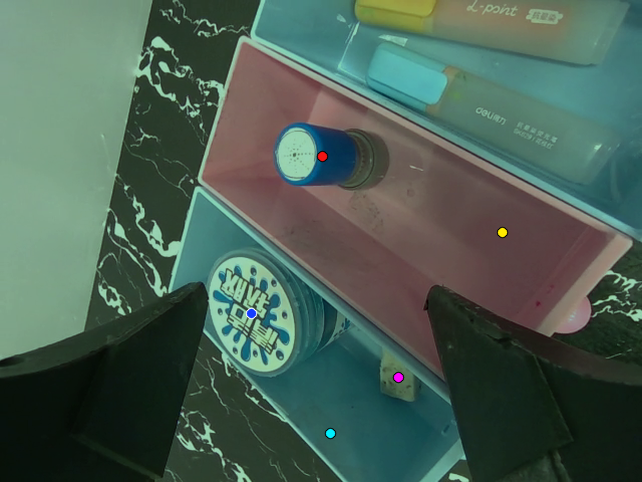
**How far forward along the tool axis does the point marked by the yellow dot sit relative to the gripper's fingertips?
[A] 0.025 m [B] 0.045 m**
B

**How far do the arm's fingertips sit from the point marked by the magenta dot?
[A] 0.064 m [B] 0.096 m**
B

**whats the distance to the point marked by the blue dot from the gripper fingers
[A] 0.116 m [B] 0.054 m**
B

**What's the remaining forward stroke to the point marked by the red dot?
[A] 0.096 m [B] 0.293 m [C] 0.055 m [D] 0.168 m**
C

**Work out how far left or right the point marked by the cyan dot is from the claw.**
Right 0.006 m

